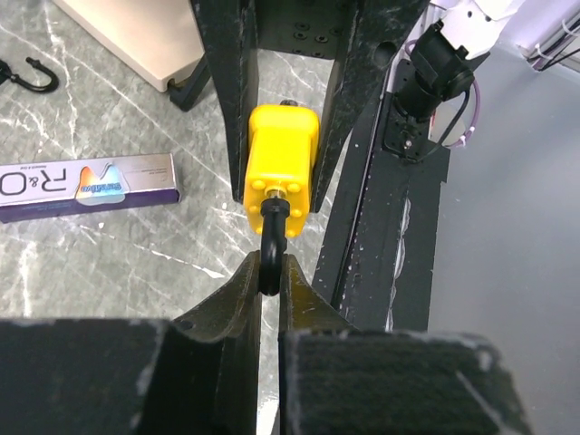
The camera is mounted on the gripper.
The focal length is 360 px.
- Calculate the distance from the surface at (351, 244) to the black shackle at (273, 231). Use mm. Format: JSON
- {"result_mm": 356}
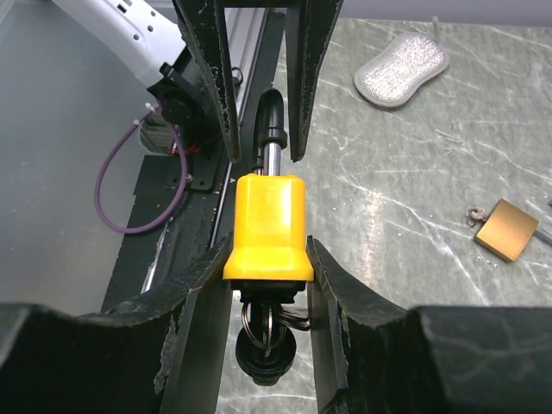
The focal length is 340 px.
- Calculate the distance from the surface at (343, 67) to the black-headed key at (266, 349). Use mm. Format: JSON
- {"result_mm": 520}
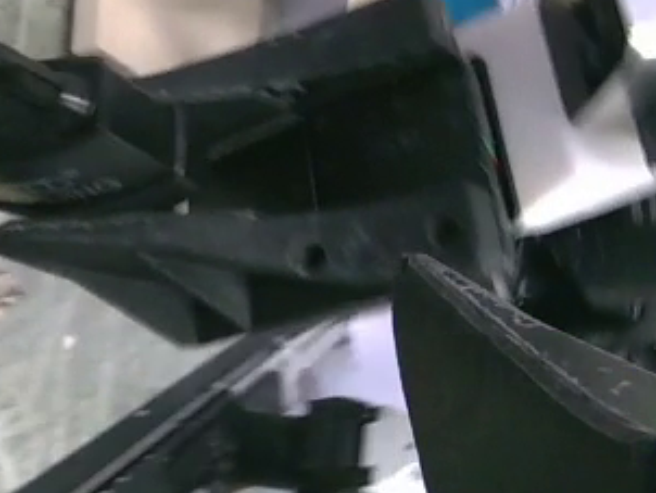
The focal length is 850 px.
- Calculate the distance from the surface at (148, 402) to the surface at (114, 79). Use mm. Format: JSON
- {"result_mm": 505}
